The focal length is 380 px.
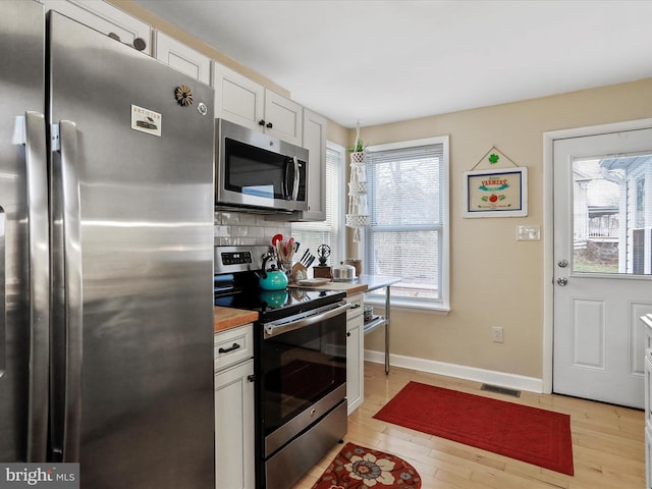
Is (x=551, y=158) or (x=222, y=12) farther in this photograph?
(x=551, y=158)

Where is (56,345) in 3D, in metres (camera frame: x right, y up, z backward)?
(-0.62, -0.23, -0.87)

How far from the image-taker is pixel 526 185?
10.2 feet

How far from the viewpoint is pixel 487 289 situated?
329 cm

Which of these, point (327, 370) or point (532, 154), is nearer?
point (327, 370)

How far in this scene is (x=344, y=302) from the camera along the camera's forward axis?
7.63ft

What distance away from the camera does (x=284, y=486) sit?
5.87 feet

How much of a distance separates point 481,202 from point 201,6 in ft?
8.44

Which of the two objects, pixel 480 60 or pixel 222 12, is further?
pixel 480 60

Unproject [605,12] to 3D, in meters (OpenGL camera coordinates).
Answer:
(1.44, 1.19, -1.93)

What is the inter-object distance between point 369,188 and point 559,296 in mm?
1954

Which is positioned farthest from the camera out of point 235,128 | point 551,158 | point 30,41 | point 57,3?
point 551,158

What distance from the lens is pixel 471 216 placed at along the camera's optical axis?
11.0 feet

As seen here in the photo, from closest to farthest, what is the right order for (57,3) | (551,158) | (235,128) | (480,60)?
(57,3) → (235,128) → (480,60) → (551,158)

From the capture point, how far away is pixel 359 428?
2.49 m

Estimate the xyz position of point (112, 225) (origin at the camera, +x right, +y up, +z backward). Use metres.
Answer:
(-0.55, 0.05, -0.98)

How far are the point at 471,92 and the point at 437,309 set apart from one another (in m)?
1.87

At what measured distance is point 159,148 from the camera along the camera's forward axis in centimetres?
111

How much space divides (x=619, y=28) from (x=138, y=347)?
2795 millimetres

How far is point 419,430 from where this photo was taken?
247cm

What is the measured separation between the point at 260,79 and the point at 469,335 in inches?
108

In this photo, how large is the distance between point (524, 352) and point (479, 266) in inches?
31.3

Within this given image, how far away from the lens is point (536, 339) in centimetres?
309
